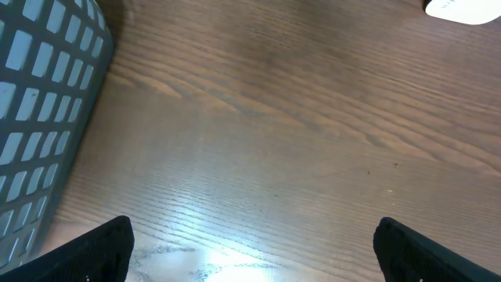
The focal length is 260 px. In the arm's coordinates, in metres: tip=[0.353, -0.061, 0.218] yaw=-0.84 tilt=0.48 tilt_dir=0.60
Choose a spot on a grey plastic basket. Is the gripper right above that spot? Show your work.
Grey plastic basket: at (56, 42)
Spot straight below the gripper: (238, 170)
Offset right in the image ≈ -0.150 m
Offset up in the image ≈ 0.113 m
Image right, in the arm's axes = (cos(yaw), sin(yaw)) = (cos(-0.84), sin(-0.84)) = (0.667, -0.745)
Image up, in the arm's axes = (-sin(yaw), cos(yaw)) = (0.745, 0.667)
Move = offset right * image right + offset up * image up = -0.150 * (0.667, -0.745) + 0.113 * (0.745, 0.667) = (-0.016, 0.187) m
Goal = tip + move = (0.353, -0.061) + (-0.016, 0.187) = (0.337, 0.126) m
Length of the move = sqrt((-0.016)^2 + 0.187^2) = 0.188 m
Lined up (within 0.02 m)? 0.188 >= 0.02, so no
